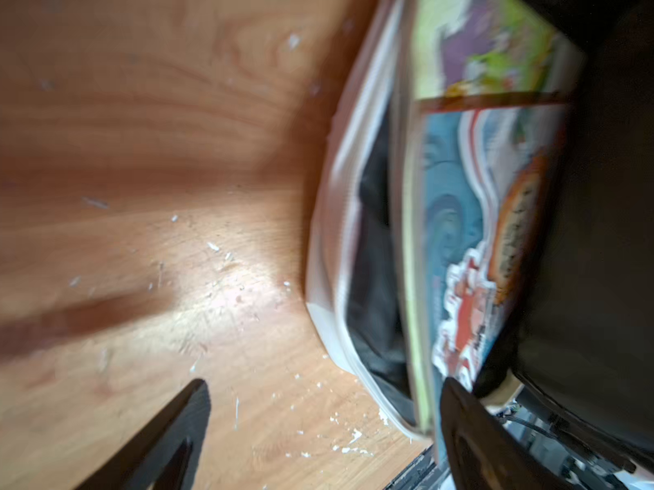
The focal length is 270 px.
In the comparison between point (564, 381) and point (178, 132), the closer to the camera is point (178, 132).
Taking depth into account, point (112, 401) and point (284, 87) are 13 cm apart.
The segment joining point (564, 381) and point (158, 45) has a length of 32 cm.
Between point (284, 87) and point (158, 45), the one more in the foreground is point (158, 45).
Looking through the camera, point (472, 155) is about 14 cm away.
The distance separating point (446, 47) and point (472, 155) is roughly 5 cm.
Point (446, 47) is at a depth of 11 cm.
